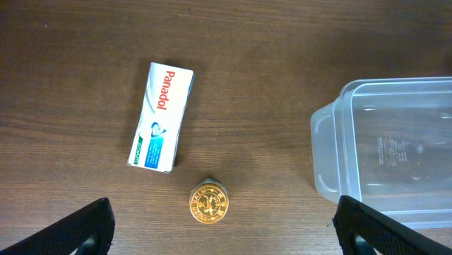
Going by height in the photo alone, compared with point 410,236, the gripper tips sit higher.
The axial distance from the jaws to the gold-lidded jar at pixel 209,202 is 10.3 cm.
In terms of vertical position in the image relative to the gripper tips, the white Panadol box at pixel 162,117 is further up.
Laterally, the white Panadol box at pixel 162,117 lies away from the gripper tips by 7.2 cm left.
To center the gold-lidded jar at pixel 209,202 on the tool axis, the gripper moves 1.7 cm left and 9.6 cm down.
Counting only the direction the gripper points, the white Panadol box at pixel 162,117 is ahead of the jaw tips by 16.7 cm.
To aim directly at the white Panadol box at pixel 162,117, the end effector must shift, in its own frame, down.
